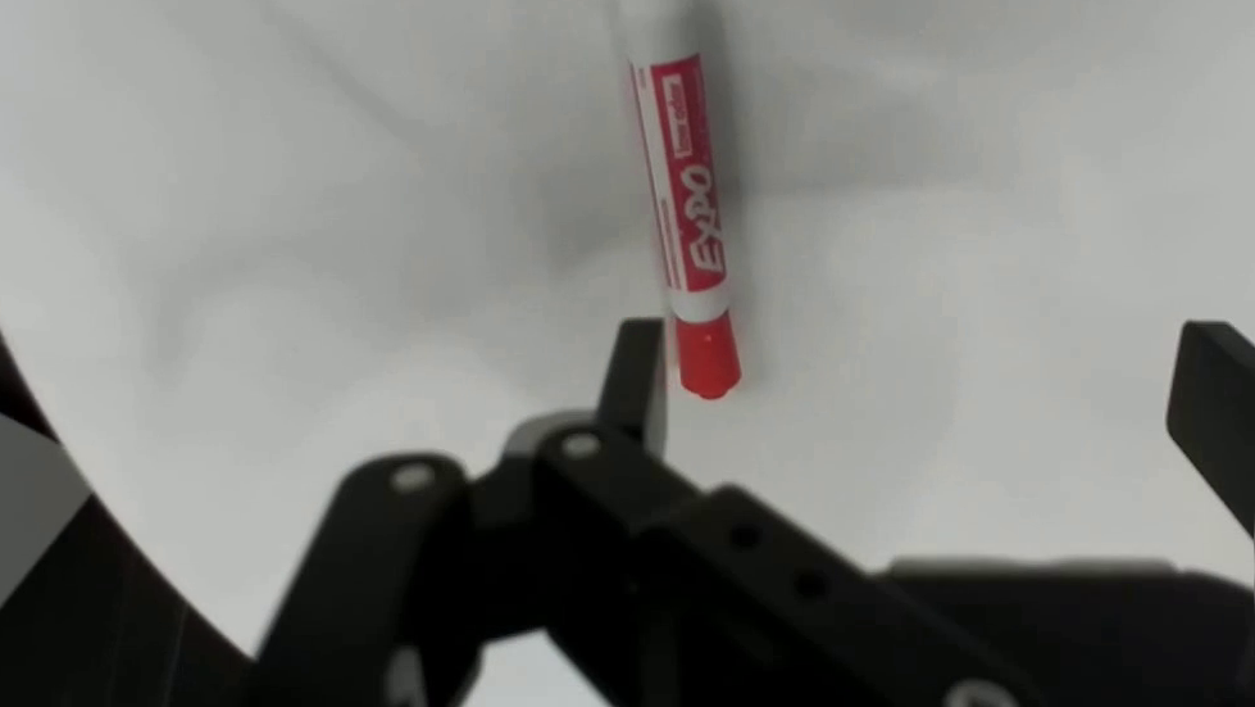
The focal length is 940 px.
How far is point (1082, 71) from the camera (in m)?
0.27
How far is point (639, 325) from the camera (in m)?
0.15
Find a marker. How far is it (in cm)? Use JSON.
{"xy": [655, 9], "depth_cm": 24.6}
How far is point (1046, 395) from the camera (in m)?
0.32
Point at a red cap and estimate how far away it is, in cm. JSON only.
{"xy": [706, 345], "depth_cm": 27.8}
